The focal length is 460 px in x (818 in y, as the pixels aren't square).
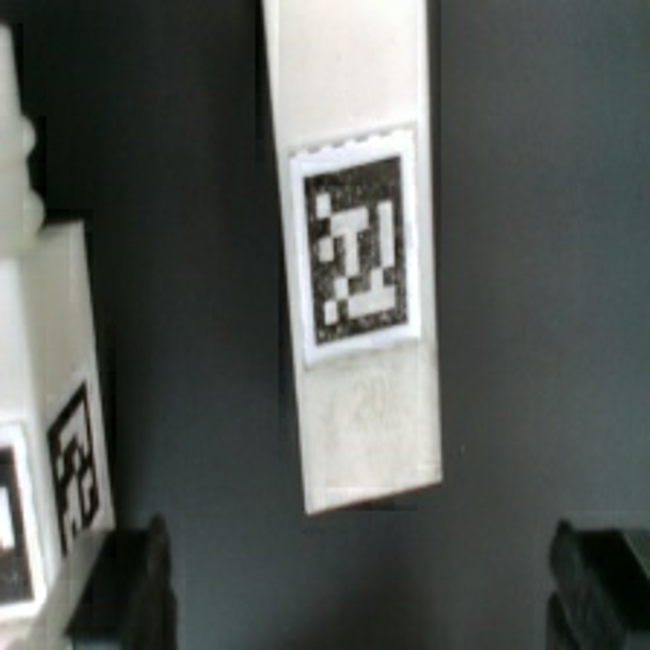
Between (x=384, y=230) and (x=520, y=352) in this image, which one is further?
(x=520, y=352)

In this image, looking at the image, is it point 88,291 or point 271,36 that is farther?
point 88,291

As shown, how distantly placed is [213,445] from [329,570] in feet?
0.130

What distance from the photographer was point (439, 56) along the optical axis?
0.117 m

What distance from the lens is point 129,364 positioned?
12.0 cm

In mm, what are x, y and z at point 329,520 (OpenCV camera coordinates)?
(0, 33, 132)

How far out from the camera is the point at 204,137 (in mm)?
114

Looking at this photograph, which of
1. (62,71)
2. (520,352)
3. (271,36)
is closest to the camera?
(271,36)

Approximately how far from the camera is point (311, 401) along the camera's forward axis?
0.306 ft

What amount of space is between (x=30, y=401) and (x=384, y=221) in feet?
0.235

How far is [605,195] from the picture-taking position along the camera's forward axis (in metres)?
0.127

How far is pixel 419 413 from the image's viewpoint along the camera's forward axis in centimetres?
9.5

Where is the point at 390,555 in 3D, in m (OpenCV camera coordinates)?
(0.018, 0.039, 0.136)

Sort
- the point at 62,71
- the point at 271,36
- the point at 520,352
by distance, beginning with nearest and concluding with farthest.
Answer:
the point at 271,36, the point at 62,71, the point at 520,352

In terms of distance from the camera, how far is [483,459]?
13.4 centimetres

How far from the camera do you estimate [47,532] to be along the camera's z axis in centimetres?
9.4

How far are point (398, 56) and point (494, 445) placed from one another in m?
0.077

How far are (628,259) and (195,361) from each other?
121 millimetres

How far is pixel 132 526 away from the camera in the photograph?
125mm

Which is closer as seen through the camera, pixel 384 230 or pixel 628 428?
pixel 384 230

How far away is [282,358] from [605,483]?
0.100 m

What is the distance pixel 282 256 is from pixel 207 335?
0.91 inches

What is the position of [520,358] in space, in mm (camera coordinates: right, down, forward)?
(54, 6, 131)
